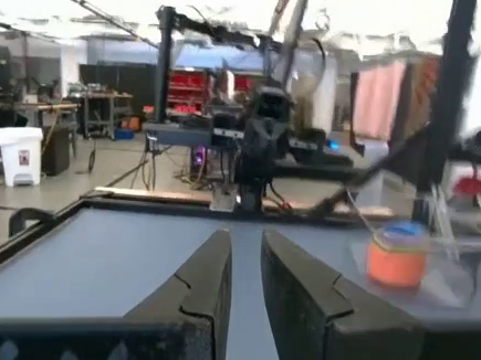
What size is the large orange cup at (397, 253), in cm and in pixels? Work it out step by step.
Actual size ≈ 9.0 cm
Edges: (397, 224), (397, 287)
Size in the image = 287 - 224 = 63 px
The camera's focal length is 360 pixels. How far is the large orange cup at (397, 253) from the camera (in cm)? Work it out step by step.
Depth = focal length × actual size / size in the image = 360 × 9.0 / 63 = 51.4 cm
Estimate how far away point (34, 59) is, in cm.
512.1
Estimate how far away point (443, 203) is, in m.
0.669
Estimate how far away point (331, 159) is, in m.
1.123
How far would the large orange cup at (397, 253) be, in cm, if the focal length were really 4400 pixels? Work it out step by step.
Depth = focal length × actual size / size in the image = 4400 × 9.0 / 63 = 628.6 cm
